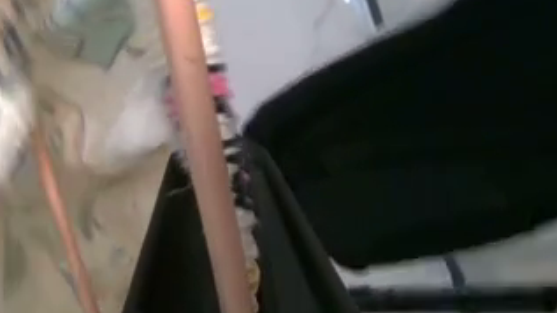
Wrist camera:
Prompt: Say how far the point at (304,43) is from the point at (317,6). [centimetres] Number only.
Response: 12.5

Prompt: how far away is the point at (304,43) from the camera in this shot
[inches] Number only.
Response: 58.9

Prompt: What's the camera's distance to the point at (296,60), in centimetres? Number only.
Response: 146.4

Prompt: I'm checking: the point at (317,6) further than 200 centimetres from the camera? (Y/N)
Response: N

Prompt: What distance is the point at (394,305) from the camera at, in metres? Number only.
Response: 0.694

